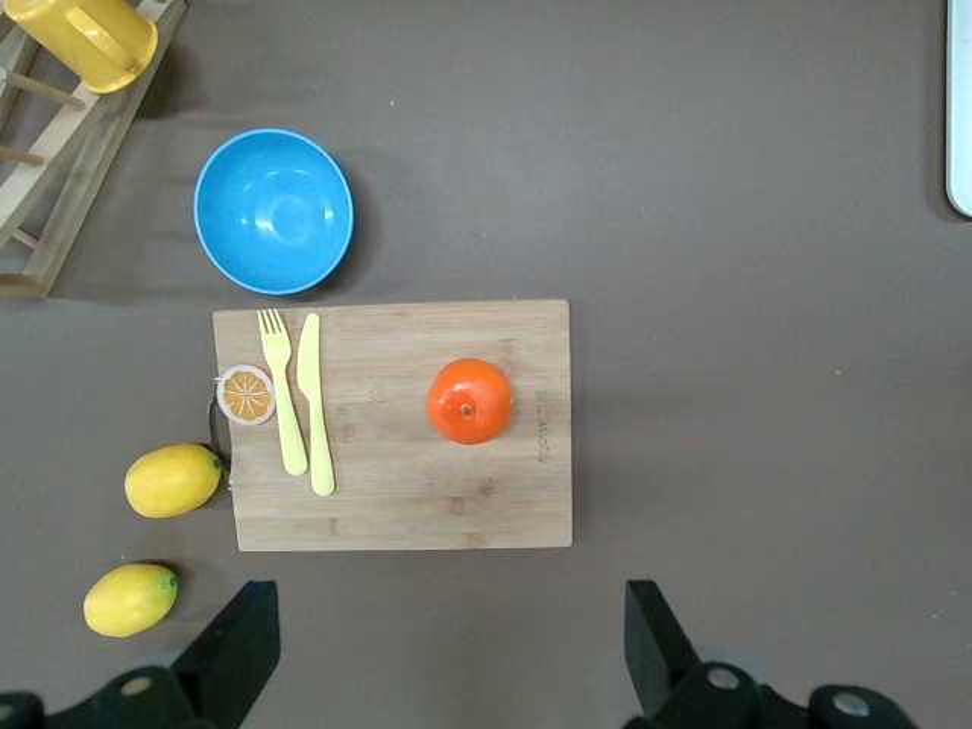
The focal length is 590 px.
How wide is the orange near <471, 395>, so I know how far to open the claw? 0.069 m
What is the depth value of the orange near <471, 395>? 0.485 m
